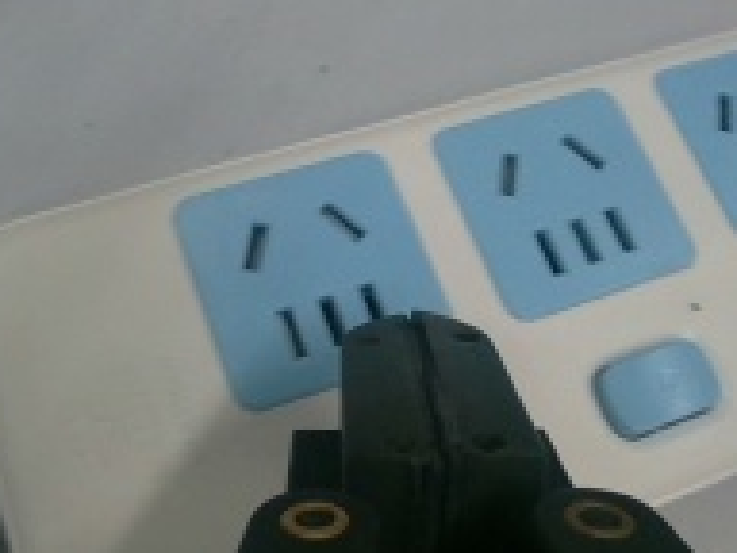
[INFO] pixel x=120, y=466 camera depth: 4.3 inches
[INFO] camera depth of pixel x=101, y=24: 6.7 inches
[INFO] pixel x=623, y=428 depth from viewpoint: 4.8 inches
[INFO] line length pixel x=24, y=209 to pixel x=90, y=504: 2.7 inches
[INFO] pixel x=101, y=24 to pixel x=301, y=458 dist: 4.7 inches
